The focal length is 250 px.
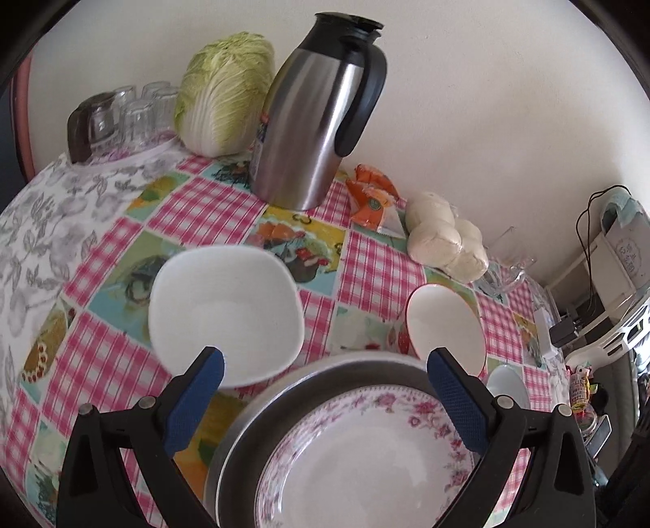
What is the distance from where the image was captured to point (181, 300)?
0.183 m

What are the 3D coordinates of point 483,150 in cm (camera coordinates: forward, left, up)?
(37.8, -32.2, 26.0)

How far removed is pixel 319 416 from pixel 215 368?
0.278 feet

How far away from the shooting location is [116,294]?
0.183 metres

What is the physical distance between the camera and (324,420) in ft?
0.496

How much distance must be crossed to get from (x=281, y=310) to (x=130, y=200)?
0.875ft

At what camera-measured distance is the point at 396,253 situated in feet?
1.157

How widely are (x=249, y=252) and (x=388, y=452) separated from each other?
0.199 metres

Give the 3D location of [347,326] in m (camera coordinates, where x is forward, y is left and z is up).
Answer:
(0.255, -0.024, -0.050)

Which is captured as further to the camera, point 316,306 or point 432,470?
point 316,306

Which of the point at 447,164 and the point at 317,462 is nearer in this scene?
the point at 317,462

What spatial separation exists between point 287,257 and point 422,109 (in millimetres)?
371

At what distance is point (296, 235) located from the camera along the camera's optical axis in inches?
12.14

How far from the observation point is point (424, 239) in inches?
12.59

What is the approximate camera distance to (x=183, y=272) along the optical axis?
17.3 cm

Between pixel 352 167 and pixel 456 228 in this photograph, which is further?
pixel 352 167

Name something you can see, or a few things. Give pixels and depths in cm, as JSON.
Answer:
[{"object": "steel thermos", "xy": [317, 121], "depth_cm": 24.3}, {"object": "floral-rimmed plate", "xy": [365, 466], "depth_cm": 15.1}, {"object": "steel basin", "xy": [325, 370], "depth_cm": 16.0}, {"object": "red-rimmed bowl", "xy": [447, 325], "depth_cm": 26.2}, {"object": "cabbage", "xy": [223, 89], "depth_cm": 23.5}, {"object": "white squarish bowl", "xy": [228, 312], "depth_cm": 21.8}]

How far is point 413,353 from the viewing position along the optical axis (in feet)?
0.631
